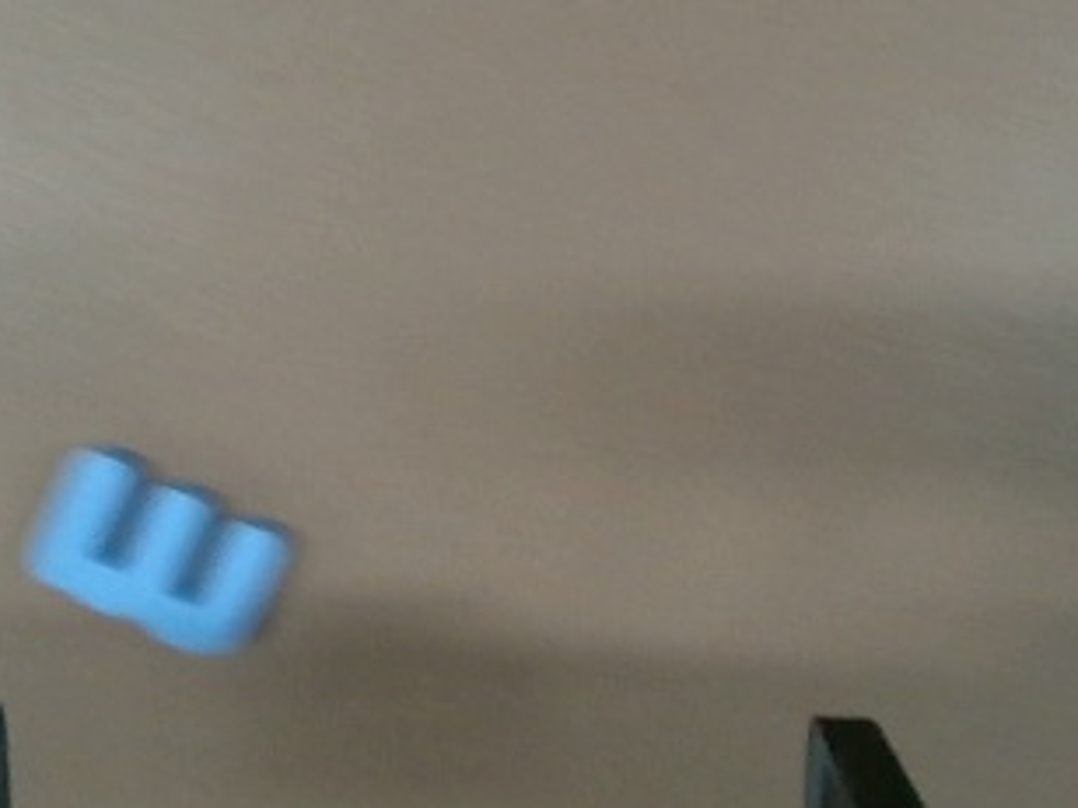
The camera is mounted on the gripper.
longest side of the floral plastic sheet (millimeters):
No floral plastic sheet visible
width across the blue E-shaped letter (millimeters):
24
